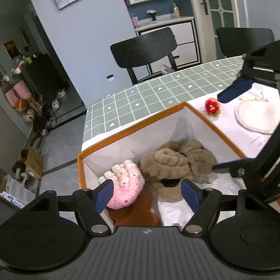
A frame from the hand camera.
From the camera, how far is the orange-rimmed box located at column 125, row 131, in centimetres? roughly 27 cm
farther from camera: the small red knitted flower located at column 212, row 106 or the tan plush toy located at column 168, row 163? the small red knitted flower
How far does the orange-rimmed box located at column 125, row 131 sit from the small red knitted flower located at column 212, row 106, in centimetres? roughly 23 cm
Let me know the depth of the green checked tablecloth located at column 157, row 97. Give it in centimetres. roughly 52 cm
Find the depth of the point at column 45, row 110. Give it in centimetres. roughly 246 cm
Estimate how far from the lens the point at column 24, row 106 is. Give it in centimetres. roughly 204 cm
